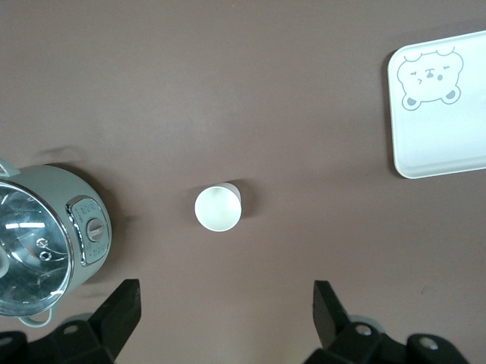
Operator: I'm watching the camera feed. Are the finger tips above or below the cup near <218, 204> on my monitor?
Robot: below
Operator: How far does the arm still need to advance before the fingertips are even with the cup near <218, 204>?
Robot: 31.6 cm
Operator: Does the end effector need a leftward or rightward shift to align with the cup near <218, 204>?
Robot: left
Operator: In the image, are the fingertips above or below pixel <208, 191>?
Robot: below
